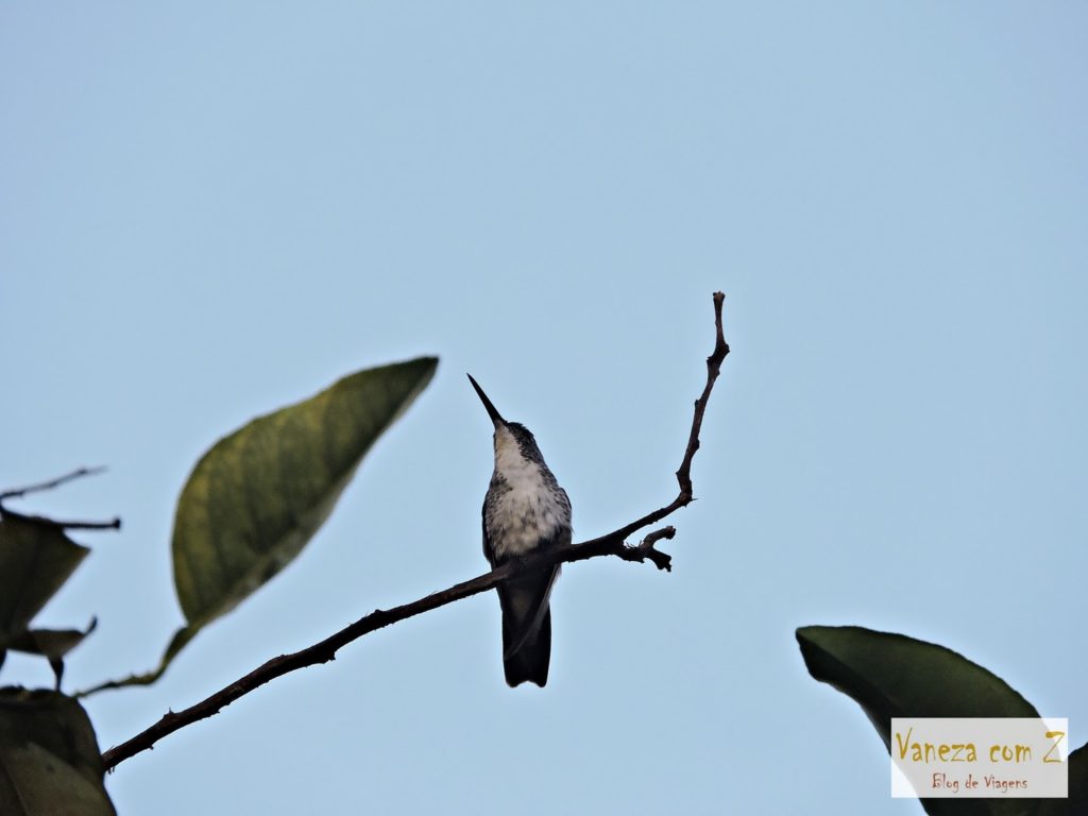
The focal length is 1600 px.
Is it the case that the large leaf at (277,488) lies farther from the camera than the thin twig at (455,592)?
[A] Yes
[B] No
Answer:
B
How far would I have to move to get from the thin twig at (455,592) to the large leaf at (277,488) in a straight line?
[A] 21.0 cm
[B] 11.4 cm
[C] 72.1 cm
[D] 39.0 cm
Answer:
B
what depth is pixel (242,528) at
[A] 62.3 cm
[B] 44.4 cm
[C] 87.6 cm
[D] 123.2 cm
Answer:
B
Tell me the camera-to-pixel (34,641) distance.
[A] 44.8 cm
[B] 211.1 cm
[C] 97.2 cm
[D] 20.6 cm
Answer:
A
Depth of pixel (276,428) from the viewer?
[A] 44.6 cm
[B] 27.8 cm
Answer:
A
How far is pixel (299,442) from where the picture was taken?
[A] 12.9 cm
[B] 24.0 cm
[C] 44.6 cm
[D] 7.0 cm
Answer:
C
